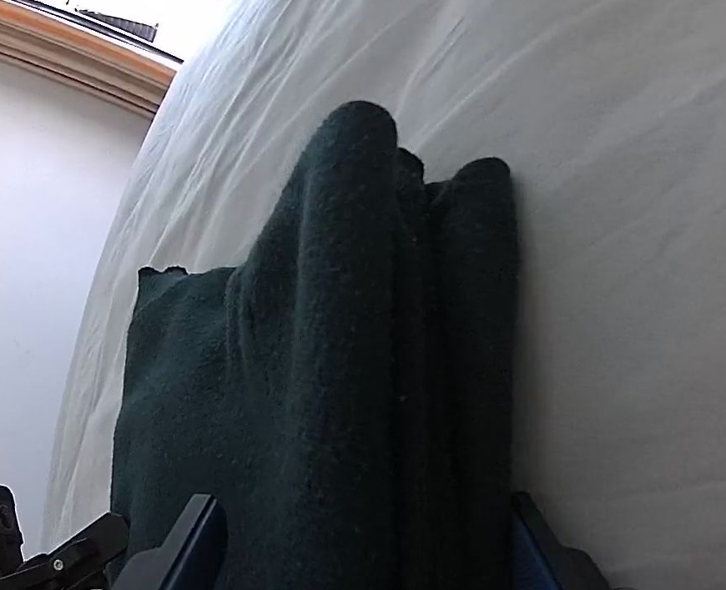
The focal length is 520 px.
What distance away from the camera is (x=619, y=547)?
85mm

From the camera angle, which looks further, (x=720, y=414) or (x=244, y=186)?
(x=244, y=186)

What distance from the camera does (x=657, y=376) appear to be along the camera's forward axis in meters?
0.09

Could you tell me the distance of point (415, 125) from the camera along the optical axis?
20.1cm

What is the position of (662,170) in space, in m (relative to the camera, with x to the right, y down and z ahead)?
(0.072, -0.033, 0.107)

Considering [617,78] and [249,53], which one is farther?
[249,53]

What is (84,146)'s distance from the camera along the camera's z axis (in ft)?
5.70

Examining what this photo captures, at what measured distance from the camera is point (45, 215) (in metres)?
1.48

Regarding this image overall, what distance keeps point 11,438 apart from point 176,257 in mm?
1079

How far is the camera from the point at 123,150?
1864 mm

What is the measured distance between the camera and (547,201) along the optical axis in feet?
0.44

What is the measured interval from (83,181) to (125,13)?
1.43 m

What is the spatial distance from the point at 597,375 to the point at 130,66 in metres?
2.20

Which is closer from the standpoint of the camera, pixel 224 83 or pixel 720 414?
pixel 720 414

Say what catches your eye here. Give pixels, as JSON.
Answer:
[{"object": "sweater", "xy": [340, 331]}]

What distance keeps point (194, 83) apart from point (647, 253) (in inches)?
35.14

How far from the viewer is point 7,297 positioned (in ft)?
4.10

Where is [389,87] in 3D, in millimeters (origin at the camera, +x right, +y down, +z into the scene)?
(12, -99, 230)
